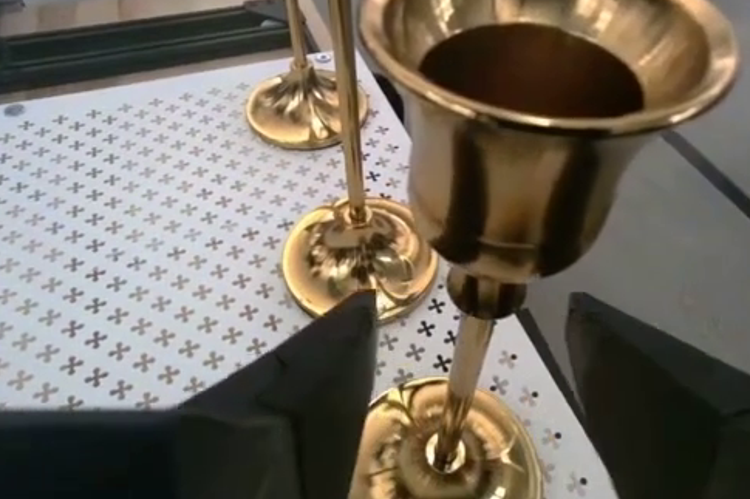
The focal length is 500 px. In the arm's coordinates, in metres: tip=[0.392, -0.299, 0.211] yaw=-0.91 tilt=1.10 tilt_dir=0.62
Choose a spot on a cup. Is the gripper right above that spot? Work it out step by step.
Cup: at (551, 93)
Going straight down, the gripper lands at: (474, 311)
Offset right in the picture ~ 0.001 m
Offset up in the picture ~ -0.005 m, ignoring height (the point only appears above the landing spot because of the viewpoint)
Picture right, in the arm's axes = (cos(yaw), sin(yaw)) = (cos(-0.91), sin(-0.91)) = (0.614, -0.790)
Picture up, in the arm's axes = (-sin(yaw), cos(yaw)) = (0.790, 0.614)
Move = offset right * picture right + offset up * picture up = 0.001 * (0.614, -0.790) + (-0.005) * (0.790, 0.614) = (-0.003, -0.004) m
New position = tip + move = (0.392, -0.299) + (-0.003, -0.004) = (0.389, -0.303) m
Distance to move = sqrt((-0.003)**2 + (-0.004)**2) = 0.005 m
Lined up (within 0.02 m)? 0.005 < 0.02, so yes
